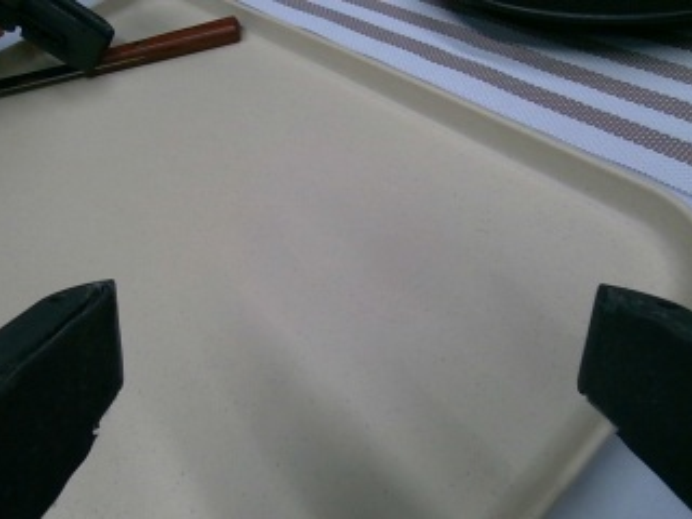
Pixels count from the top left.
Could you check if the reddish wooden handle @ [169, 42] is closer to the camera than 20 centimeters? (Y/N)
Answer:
N
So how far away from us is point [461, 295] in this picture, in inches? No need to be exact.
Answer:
About 6 inches from the camera.
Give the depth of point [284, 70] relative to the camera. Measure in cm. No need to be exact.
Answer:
Around 25 centimeters.
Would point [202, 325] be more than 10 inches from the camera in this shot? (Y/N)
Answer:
N
